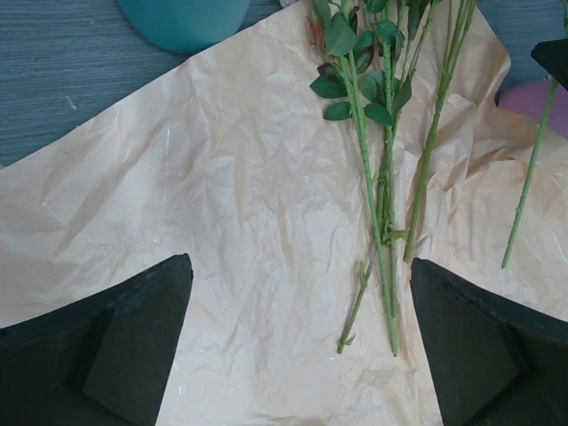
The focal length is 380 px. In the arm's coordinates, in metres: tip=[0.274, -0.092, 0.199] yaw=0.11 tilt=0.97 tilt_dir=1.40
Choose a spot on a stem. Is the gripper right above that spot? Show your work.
Stem: pixel (456, 40)
Spot straight below the gripper: (217, 244)
Offset right in the picture ≈ 0.247 m
Offset up in the picture ≈ 0.215 m
Picture right, in the arm's axes = (cos(yaw), sin(yaw)) = (cos(0.11), sin(0.11)) = (0.994, 0.110)
Picture up, in the arm's axes = (-sin(yaw), cos(yaw)) = (-0.110, 0.994)
Move = offset right · picture right + offset up · picture up = 0.247 · (0.994, 0.110) + 0.215 · (-0.110, 0.994) = (0.222, 0.241) m
Target = tip + move = (0.274, -0.092) + (0.222, 0.241) = (0.496, 0.149) m
Distance to move = √(0.222² + 0.241²) = 0.328 m
Lined up (within 0.02 m)? 0.328 ≥ 0.02, so no
